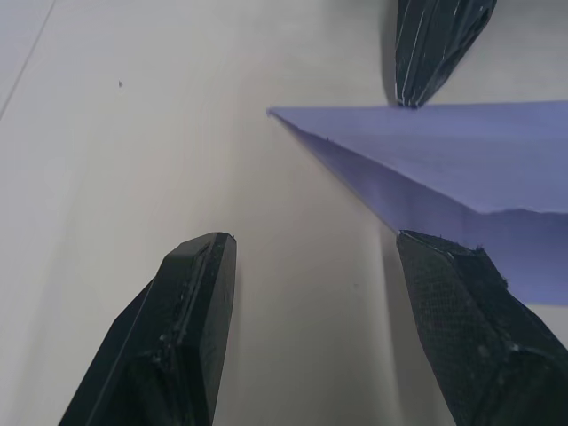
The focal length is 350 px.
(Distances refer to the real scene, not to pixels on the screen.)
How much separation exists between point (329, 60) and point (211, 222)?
8.3 cm

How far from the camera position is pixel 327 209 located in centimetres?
11.7

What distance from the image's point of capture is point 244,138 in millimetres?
135

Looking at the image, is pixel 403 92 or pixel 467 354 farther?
pixel 403 92

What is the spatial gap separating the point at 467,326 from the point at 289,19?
0.149 m

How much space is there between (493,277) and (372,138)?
69 millimetres

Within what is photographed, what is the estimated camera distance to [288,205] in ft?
0.394

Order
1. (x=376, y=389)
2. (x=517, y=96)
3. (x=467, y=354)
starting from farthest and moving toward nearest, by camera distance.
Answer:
(x=517, y=96) → (x=376, y=389) → (x=467, y=354)

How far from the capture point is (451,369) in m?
0.067

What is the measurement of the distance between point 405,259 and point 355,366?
32mm

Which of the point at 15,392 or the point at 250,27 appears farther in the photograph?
the point at 250,27

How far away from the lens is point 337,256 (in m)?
0.110

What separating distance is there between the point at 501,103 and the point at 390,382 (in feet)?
0.336

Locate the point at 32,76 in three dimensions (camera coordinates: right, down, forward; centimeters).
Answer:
(-12.6, -6.8, 17.2)

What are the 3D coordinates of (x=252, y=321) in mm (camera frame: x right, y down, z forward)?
(-9, 32, 103)

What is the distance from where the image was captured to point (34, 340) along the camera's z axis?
106mm

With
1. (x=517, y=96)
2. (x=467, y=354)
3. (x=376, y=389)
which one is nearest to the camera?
(x=467, y=354)

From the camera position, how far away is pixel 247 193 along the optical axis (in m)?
0.124

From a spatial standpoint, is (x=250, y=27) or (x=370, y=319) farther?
(x=250, y=27)

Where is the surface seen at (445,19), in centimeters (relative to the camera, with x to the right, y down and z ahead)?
(5.2, -6.2, 11.1)

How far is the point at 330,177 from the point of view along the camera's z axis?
0.122m

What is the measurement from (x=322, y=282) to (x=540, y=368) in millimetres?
60

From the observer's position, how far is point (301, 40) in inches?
6.00
